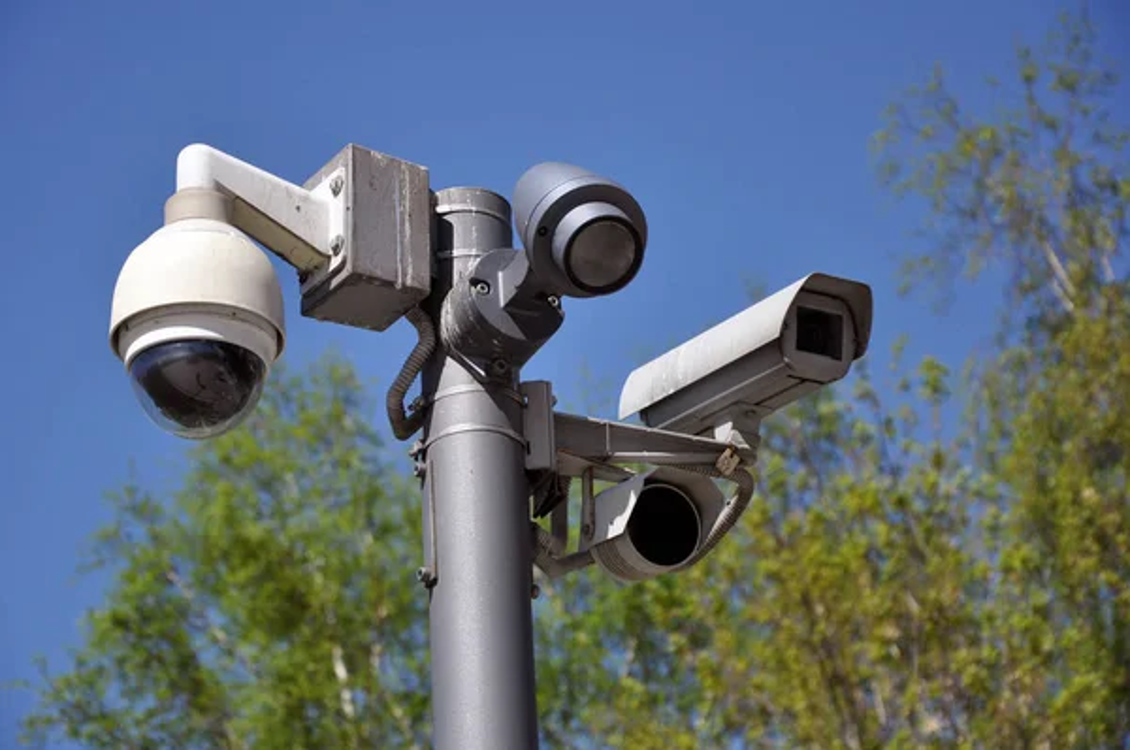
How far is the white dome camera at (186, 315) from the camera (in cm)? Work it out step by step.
Edge pixels: (197, 218), (197, 438)
Real size ≈ 35.3 cm
Apparent size = 438 − 218 = 220 px
Focal length ≈ 1710 px
Distance from the camera = focal length × real size / apparent size = 1710 × 35.3 / 220 = 274.4 cm
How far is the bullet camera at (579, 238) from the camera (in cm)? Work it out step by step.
Edge pixels: (515, 229), (647, 229)
Real size ≈ 21.5 cm
Apparent size = 647 − 515 = 132 px
Distance from the camera = focal length × real size / apparent size = 1710 × 21.5 / 132 = 278.5 cm
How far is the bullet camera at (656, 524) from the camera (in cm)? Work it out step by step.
Edge pixels: (595, 506), (724, 506)
Real size ≈ 23.6 cm
Apparent size = 724 − 595 = 129 px
Distance from the camera = focal length × real size / apparent size = 1710 × 23.6 / 129 = 312.8 cm
